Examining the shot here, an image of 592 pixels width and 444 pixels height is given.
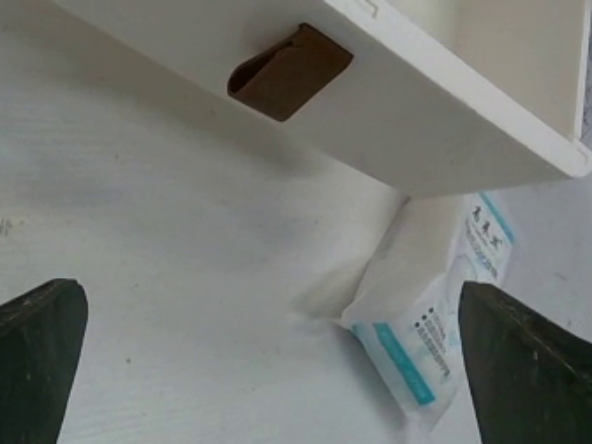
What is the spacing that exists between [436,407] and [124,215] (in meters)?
0.199

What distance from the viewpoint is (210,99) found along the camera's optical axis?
1.105 feet

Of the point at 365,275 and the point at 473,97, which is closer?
the point at 473,97

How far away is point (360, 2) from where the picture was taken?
0.193 meters

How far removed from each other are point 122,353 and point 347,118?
0.136m

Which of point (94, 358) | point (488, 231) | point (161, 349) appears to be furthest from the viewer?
point (488, 231)

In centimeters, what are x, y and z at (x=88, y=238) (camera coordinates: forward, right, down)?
(28.7, -8.6, 0.7)

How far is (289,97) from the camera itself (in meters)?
0.217

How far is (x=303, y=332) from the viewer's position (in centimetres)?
35.7

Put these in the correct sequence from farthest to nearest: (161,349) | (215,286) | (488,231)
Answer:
(488,231) → (215,286) → (161,349)

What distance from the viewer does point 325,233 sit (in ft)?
1.233

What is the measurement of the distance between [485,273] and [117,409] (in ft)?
0.725

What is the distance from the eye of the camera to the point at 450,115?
232 millimetres

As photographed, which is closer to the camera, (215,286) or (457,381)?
(215,286)

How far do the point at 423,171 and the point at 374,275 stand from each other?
104mm

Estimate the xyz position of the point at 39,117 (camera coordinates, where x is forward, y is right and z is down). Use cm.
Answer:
(27.9, -10.4, -4.2)

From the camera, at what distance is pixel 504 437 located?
0.119 m

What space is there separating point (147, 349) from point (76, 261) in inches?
1.93

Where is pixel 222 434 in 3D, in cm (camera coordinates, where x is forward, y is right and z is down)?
(31.7, -3.4, 9.7)

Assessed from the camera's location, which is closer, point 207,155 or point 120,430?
point 120,430

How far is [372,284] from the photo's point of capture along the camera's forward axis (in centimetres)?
36.5

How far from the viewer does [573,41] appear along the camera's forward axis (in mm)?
279

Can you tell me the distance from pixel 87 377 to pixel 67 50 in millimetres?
137
